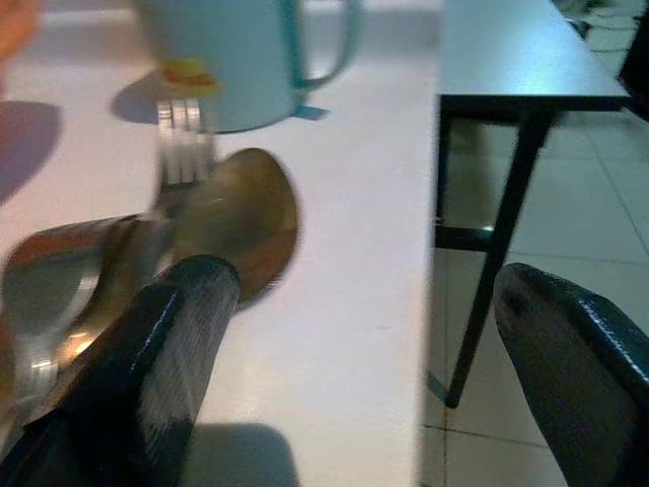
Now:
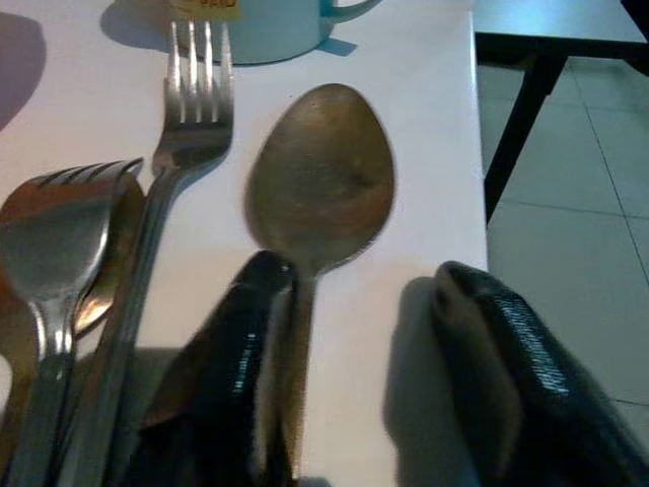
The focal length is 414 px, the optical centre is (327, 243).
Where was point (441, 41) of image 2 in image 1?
[407, 104]
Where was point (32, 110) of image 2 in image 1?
[45, 179]
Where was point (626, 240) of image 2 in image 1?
out of view
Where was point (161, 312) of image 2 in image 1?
hidden
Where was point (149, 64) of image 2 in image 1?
[150, 136]
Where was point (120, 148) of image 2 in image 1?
[111, 208]
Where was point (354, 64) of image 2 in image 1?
[325, 127]
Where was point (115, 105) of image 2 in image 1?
[113, 172]
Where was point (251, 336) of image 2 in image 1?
on the gripper
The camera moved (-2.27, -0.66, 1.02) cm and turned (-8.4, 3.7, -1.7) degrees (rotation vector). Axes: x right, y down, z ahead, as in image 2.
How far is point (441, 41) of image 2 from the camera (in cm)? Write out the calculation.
In image 1: (407, 104)
Lens distortion: small
Corrected for the turn = (407, 104) rotated by (8.4, -3.7, 1.7) degrees = (389, 37)
Parallax in x = 389 − 441 = -52 px
Pixels from centre = 389 − 327 = 62 px
Depth = (focal length × move right − pixels from centre × move ahead) ÷ parallax = (414 × (-2.27) − 62 × 1.02) ÷ (-52) = (-939.78 − 63.24) ÷ (-52) = -1003.02 ÷ (-52) = 19.3 cm
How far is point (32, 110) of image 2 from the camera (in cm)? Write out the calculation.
In image 1: (45, 179)
Lens distortion: small
Corrected for the turn = (45, 179) rotated by (8.4, -3.7, 1.7) degrees = (-4, 100)
Parallax in x = -4 − 32 = -36 px
Pixels from centre = -4 − 327 = -331 px
Depth = (focal length × move right − pixels from centre × move ahead) ÷ parallax = (414 × (-2.27) − (-331) × 1.02) ÷ (-36) = (-939.78 − (-337.62)) ÷ (-36) = -602.16 ÷ (-36) = 16.7 cm
